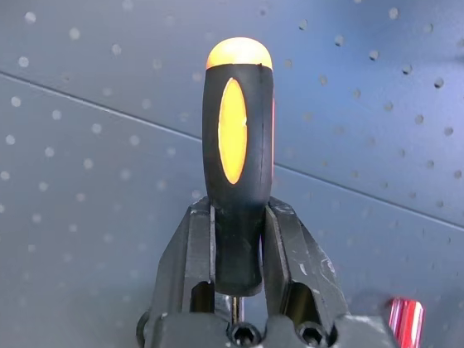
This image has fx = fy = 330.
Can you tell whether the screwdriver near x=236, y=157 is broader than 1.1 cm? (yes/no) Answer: yes
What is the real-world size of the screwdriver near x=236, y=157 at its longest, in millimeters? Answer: That's around 88 mm.
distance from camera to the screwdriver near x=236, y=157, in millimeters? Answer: Around 106 mm.
